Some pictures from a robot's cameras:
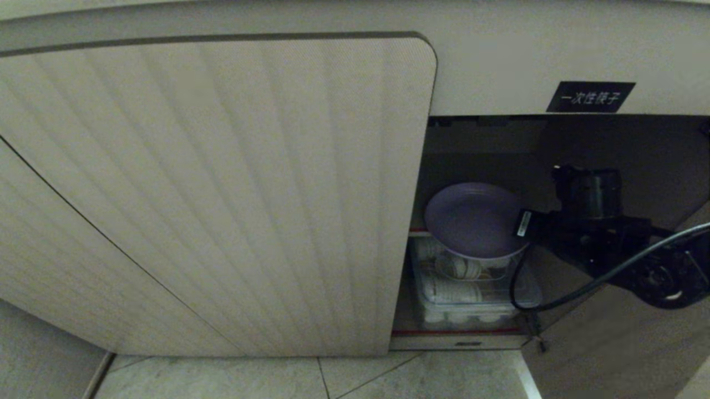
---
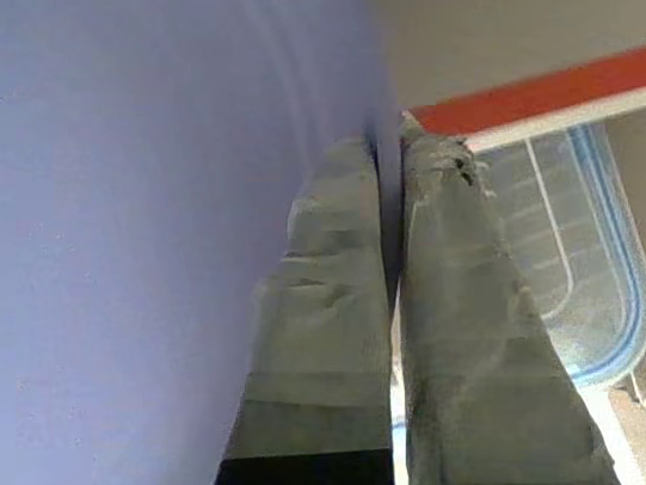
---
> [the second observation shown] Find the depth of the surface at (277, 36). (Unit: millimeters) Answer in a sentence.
The distance from the camera to the surface at (277, 36) is 157 millimetres.
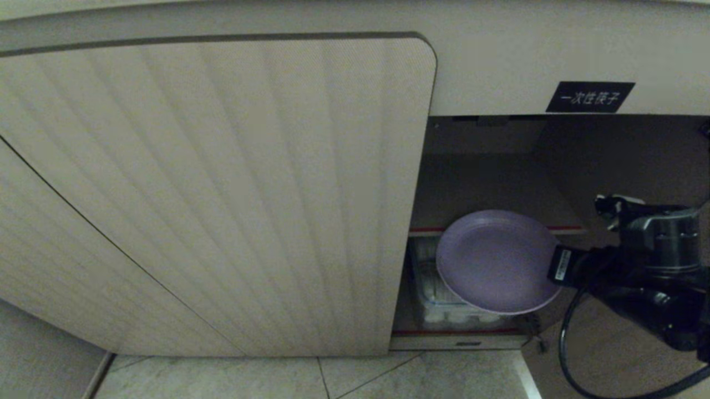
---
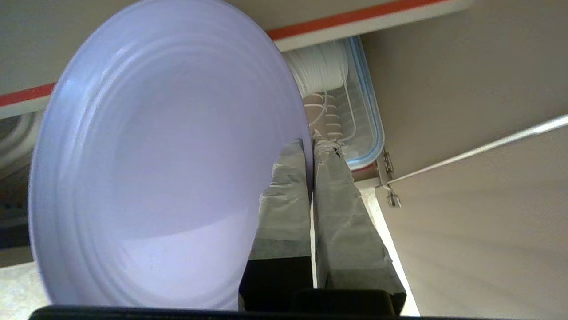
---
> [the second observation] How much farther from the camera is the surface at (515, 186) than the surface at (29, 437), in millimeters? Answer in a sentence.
Taking the surface at (29, 437) as the reference, the surface at (515, 186) is farther away by 221 millimetres.
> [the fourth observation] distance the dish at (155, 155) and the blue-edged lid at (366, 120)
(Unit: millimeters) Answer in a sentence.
The distance of the dish at (155, 155) from the blue-edged lid at (366, 120) is about 285 millimetres.
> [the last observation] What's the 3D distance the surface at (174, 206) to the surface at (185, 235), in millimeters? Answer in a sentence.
The distance separating the surface at (174, 206) and the surface at (185, 235) is roughly 22 millimetres.
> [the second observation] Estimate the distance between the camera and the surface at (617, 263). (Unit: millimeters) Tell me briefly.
The depth of the surface at (617, 263) is 356 millimetres.
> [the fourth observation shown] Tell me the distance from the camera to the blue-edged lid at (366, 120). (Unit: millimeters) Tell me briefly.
The blue-edged lid at (366, 120) sits 393 millimetres from the camera.
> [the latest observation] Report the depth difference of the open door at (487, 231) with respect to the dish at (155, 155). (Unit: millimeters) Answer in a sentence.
The depth offset of the open door at (487, 231) relative to the dish at (155, 155) is 35 millimetres.
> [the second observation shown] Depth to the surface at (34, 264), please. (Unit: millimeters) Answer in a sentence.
The z-distance from the camera to the surface at (34, 264) is 182 millimetres.
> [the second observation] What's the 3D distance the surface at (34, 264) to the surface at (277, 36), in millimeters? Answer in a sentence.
The segment joining the surface at (34, 264) and the surface at (277, 36) has a length of 80 millimetres.
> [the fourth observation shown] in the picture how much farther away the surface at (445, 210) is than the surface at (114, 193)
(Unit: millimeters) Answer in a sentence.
Compared with the surface at (114, 193), the surface at (445, 210) is farther from the lens by 99 millimetres.
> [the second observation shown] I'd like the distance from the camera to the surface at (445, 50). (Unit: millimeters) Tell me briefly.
The surface at (445, 50) sits 179 millimetres from the camera.
